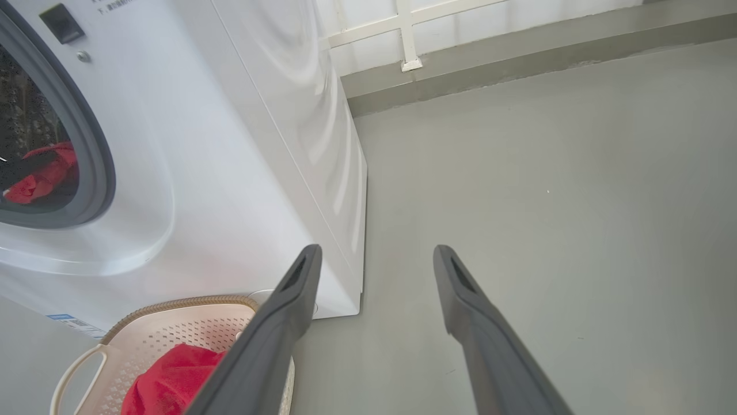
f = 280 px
Q1. Let me know the depth of the washing machine at (x=230, y=143). Tell me briefly.
A1. 23.7 centimeters or so.

Q2. Estimate the distance between the camera and the basket at (x=172, y=306). Tell me briefly.
A2. I'd estimate 43.1 centimeters.

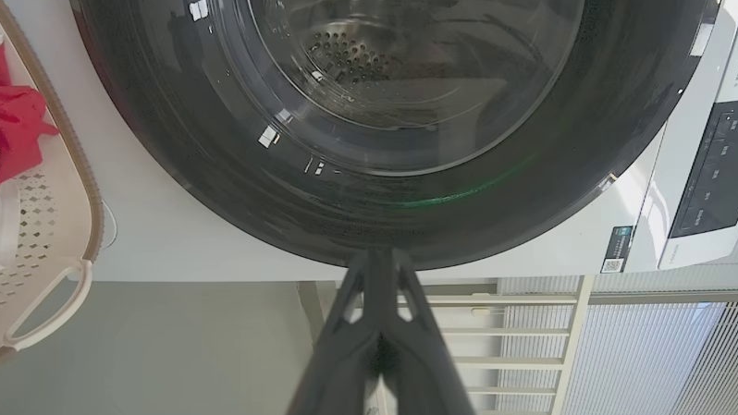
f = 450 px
Q3. Let me know the depth of the door at (x=648, y=98). Tell me briefly.
A3. 36.3 centimeters or so.

Q4. Estimate the distance between the camera and the surface at (x=221, y=392). Tell me briefly.
A4. I'd estimate 109.0 centimeters.

